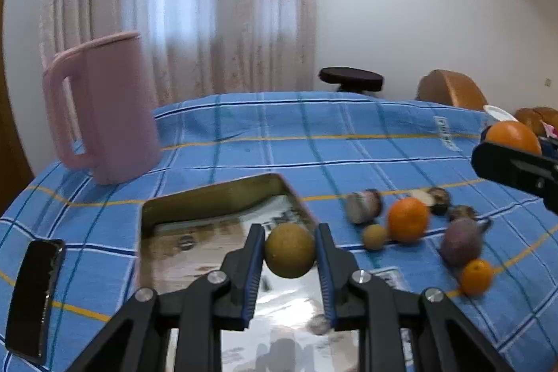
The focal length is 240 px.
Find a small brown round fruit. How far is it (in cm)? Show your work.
Location: (291, 252)
Endpoints: (289, 222), (289, 278)
Size in pixels = 278 − 222 = 56 px
True size ≈ 2.7 cm
Distance = focal length × true size ÷ size in pixels = 240 × 2.7 ÷ 56 = 11.6 cm
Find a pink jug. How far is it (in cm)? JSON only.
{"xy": [103, 69], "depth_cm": 22.5}
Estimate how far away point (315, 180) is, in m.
0.318
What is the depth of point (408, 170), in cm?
34.5
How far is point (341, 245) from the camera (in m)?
0.226
